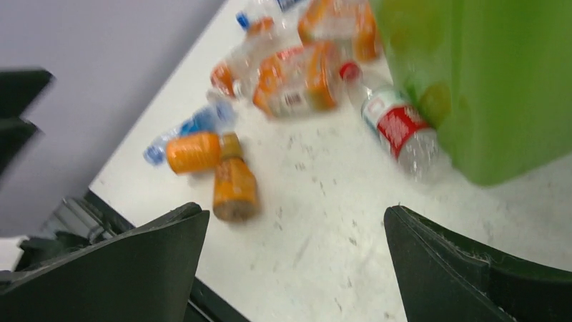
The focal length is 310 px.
Which horizontal direction in the image must a gripper holding the red cap at 350,71 go to deliver it to the orange bottle at 234,198, right or left?
left
If the arm carries something sideways from the orange bottle at 234,198 to the red cap at 350,71, which direction does it move across the picture, right or left?
right
